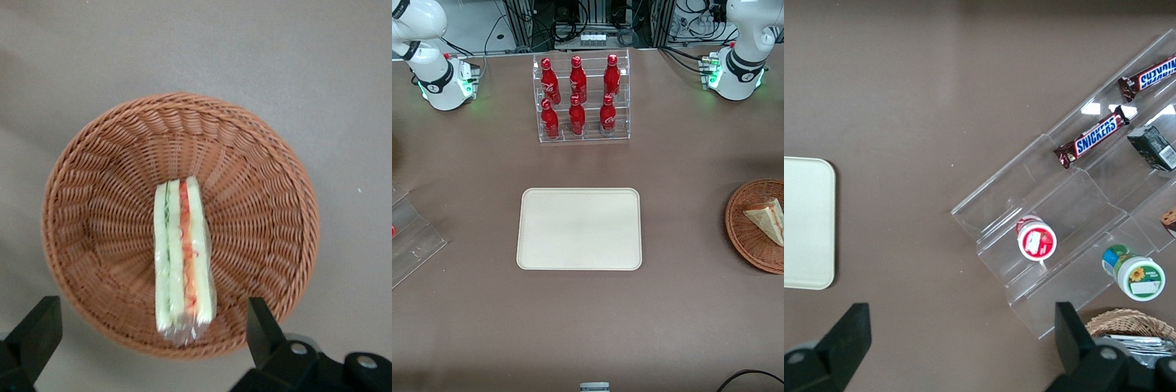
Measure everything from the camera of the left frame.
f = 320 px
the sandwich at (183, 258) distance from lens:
11.6 in
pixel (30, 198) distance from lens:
15.1 in
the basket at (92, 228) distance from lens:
14.9 in
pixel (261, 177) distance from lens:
14.1 in
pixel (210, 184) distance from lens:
13.9 in
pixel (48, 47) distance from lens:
13.7 in
